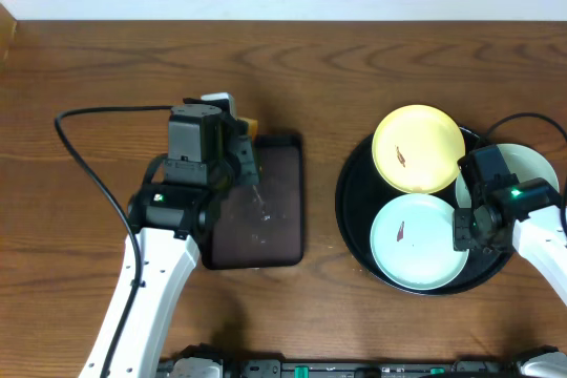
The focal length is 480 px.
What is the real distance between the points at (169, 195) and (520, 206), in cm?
39.7
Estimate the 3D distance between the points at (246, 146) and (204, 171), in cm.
12.4
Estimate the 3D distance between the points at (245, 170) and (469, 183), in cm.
31.6
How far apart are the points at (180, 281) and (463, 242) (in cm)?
44.0
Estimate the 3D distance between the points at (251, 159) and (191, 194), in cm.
16.2
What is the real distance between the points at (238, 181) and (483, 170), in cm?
33.9
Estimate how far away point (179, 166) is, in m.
0.545
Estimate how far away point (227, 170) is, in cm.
61.7
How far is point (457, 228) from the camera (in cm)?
75.4
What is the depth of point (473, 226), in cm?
72.5
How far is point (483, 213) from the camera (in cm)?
59.9
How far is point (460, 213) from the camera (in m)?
0.759
